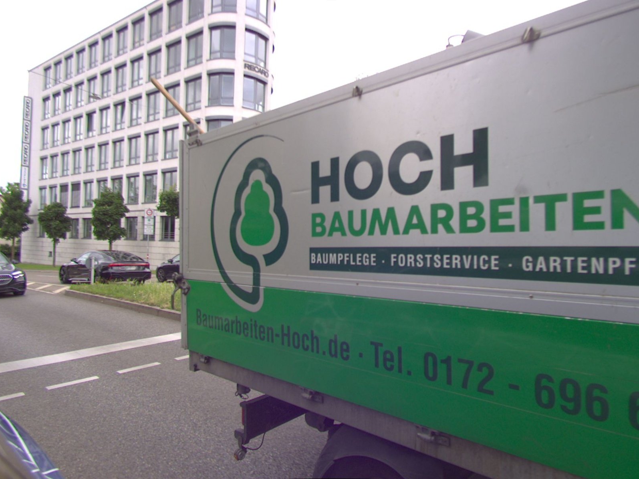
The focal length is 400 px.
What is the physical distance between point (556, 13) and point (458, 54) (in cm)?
27

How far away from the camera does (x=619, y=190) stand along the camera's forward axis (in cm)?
104

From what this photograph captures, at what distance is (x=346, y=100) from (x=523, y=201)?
75 centimetres

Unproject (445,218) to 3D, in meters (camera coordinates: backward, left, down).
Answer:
(-1.23, -0.39, -0.06)

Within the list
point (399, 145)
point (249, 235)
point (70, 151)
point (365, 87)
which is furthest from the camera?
point (70, 151)

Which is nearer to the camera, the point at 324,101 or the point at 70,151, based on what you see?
the point at 324,101

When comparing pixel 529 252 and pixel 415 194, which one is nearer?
pixel 529 252

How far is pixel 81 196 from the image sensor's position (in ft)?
136

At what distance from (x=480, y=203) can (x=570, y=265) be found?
305 millimetres

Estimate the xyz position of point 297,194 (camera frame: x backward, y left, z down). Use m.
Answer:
(-1.91, 0.10, -0.21)

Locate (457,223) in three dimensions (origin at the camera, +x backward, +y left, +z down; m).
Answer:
(-1.28, -0.45, -0.05)

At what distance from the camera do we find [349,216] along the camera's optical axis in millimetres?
1445

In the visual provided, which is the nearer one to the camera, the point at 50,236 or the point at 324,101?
the point at 324,101

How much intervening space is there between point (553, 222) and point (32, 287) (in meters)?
19.3

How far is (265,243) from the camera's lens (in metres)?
2.12

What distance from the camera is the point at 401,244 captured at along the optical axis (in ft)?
4.46

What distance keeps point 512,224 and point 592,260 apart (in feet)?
0.72

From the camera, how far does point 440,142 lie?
4.22 feet

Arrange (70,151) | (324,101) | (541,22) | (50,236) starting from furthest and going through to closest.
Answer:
(70,151)
(50,236)
(324,101)
(541,22)

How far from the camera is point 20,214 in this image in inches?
1788

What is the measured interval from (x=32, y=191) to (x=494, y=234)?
59173mm

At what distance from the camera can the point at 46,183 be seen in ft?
153

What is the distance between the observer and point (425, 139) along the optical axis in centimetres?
128
